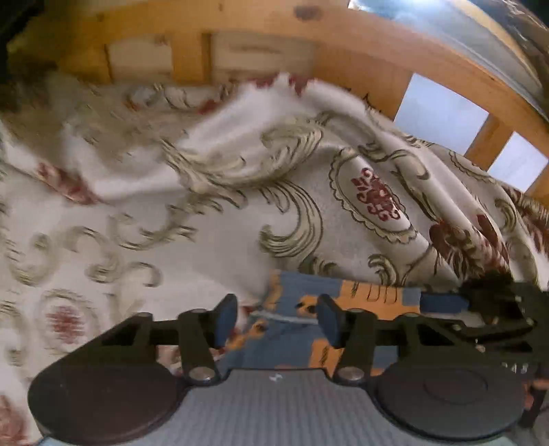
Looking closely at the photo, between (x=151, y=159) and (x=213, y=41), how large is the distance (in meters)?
0.234

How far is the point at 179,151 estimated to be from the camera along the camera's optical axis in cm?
15.0

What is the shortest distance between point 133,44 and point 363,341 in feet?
1.465

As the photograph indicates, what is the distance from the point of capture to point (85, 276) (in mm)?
168

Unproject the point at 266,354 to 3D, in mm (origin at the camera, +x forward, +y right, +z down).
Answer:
(151, -7, 73)

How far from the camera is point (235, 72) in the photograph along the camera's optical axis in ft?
0.941

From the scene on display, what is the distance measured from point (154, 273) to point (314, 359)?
0.433 ft

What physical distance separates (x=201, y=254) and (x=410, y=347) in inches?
6.18

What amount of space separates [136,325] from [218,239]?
11.0 centimetres

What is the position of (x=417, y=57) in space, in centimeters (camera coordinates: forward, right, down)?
(21.1, 16.8, -21.7)

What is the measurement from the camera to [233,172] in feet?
0.560

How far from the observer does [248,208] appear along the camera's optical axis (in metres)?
0.176

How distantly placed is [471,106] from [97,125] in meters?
0.450

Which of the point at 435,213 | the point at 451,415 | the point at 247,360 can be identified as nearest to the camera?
the point at 451,415

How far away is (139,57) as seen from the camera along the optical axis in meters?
0.274

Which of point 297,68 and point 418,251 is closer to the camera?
point 418,251

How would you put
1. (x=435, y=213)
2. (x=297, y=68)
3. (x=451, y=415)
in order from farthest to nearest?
1. (x=297, y=68)
2. (x=435, y=213)
3. (x=451, y=415)

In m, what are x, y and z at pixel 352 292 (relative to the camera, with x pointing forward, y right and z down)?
(0.162, 0.050, 0.035)

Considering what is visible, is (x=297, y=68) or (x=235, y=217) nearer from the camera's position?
(x=235, y=217)

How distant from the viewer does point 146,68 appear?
11.31 inches

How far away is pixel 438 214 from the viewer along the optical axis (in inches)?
6.80

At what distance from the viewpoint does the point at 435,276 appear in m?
0.168

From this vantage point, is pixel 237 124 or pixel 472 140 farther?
pixel 472 140
